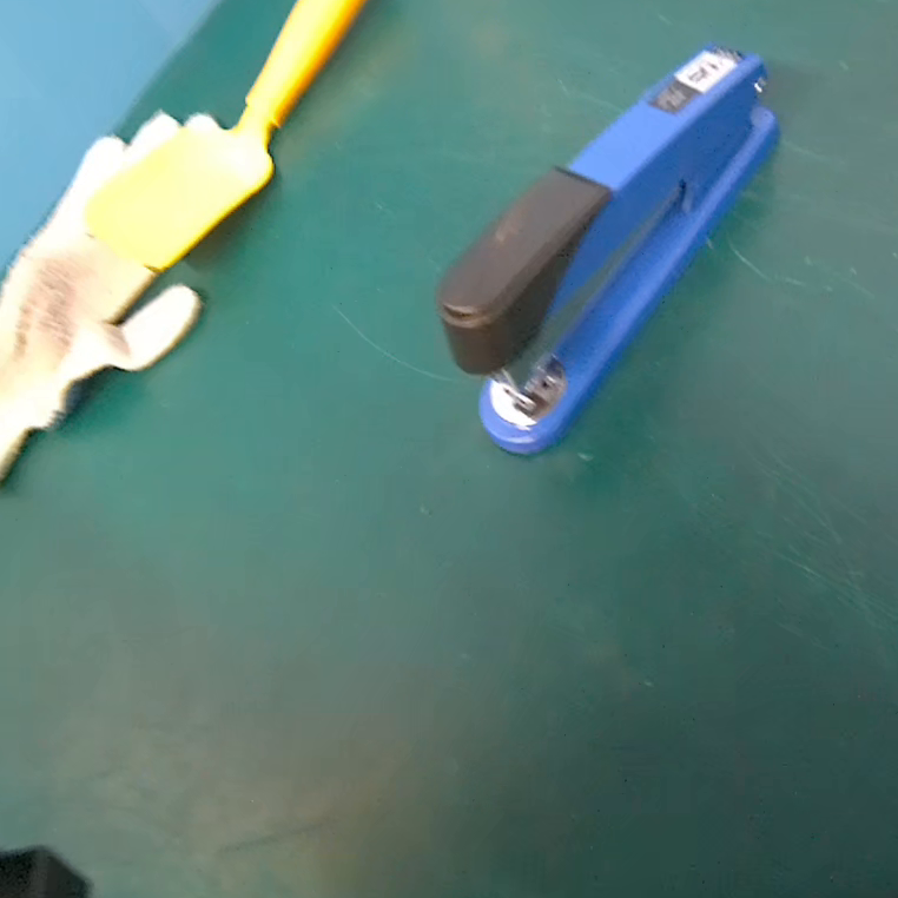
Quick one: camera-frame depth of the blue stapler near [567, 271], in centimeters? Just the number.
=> 25.0
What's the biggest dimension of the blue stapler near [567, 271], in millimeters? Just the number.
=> 143
